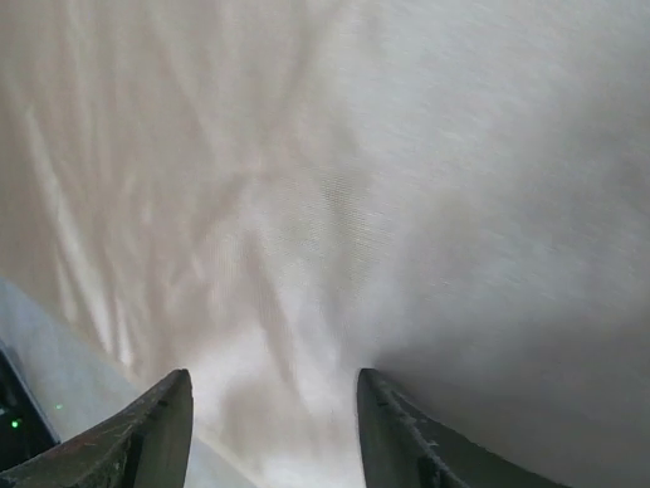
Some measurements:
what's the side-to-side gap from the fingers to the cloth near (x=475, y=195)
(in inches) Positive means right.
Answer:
+1.7
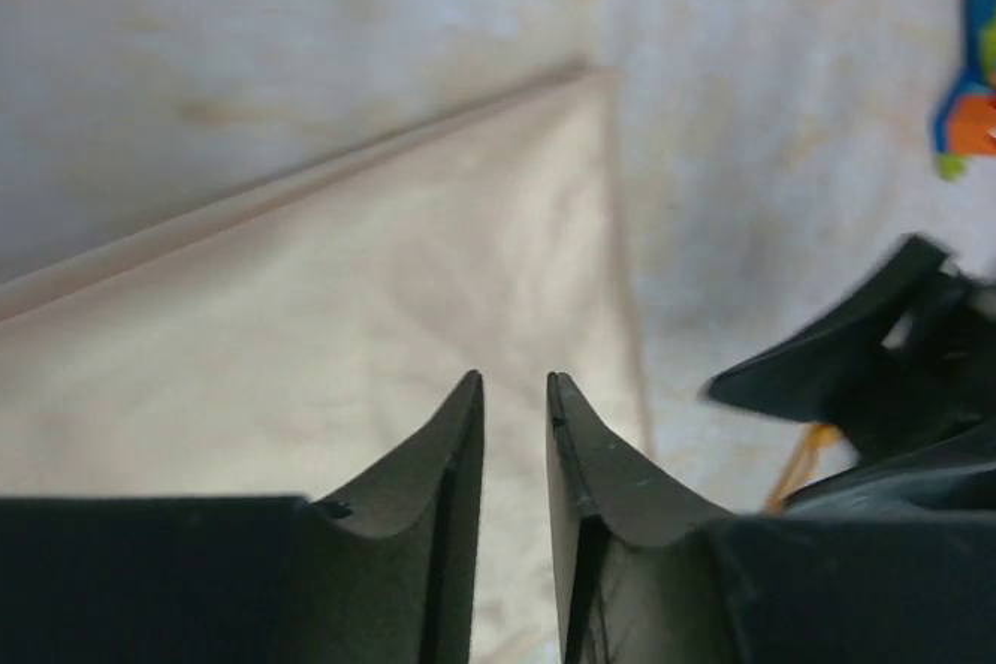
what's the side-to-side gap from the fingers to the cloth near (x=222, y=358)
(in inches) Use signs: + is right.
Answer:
-3.4
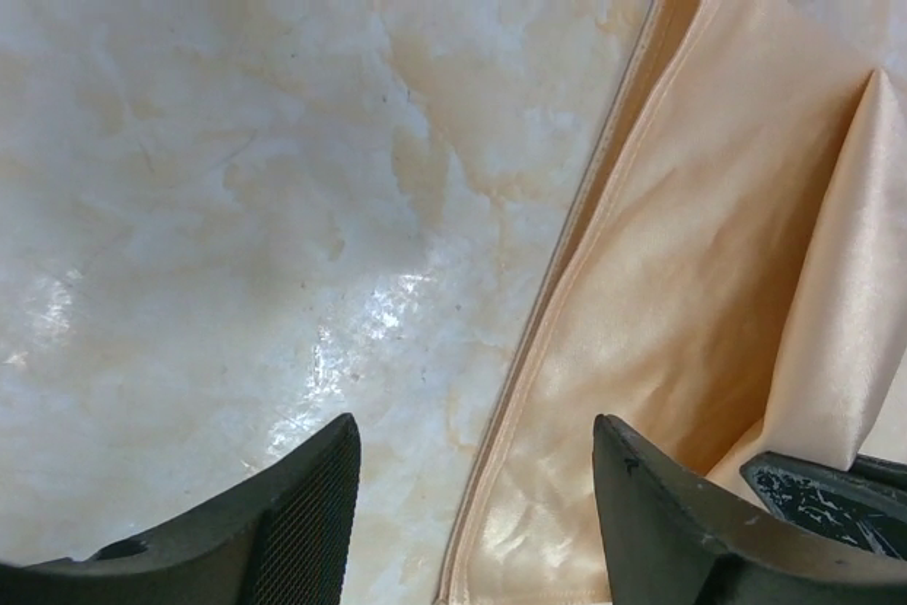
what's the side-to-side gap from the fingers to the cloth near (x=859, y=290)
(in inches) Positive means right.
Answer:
+4.8
